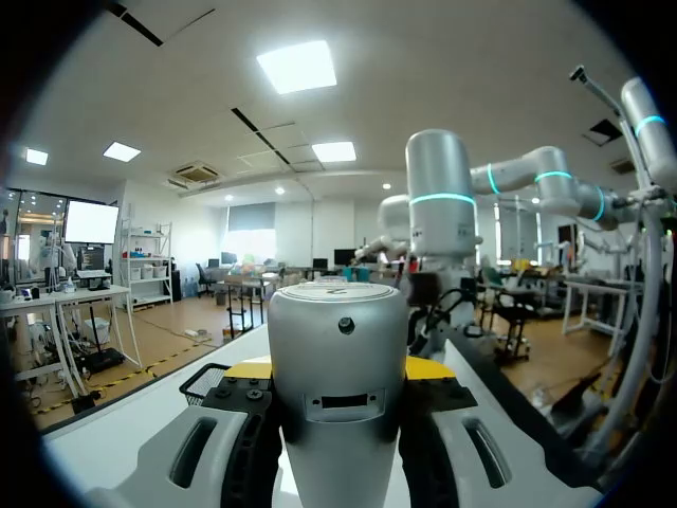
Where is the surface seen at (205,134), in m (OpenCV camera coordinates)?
(-1.835, -1.683, 2.219)

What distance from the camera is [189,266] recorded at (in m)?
4.514

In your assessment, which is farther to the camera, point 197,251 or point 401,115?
point 197,251

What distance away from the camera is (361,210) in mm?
4827

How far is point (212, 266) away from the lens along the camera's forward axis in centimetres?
492.4

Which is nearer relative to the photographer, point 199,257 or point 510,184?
point 510,184

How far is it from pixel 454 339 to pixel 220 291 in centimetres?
485.3

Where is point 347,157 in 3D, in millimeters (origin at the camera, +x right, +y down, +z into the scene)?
(63, -1680, 3349)

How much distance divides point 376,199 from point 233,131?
331.7 centimetres

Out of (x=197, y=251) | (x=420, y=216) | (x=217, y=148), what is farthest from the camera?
(x=197, y=251)

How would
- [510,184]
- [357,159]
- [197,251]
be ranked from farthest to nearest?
[197,251] → [357,159] → [510,184]

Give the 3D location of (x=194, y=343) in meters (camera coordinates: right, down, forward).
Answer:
(-1.742, 0.959, 2.064)

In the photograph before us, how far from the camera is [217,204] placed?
4.965 meters

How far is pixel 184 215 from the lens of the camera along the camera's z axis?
4.337 meters

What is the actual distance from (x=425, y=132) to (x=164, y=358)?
2567 mm

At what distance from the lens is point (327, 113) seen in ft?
7.156

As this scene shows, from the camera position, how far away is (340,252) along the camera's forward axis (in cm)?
441.2

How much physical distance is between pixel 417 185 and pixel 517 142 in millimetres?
3363

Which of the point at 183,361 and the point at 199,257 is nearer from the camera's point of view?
the point at 183,361

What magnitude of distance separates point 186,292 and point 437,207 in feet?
18.768

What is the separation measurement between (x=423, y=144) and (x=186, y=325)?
11.674ft

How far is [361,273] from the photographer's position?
6.540ft

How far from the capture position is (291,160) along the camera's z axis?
11.293 feet
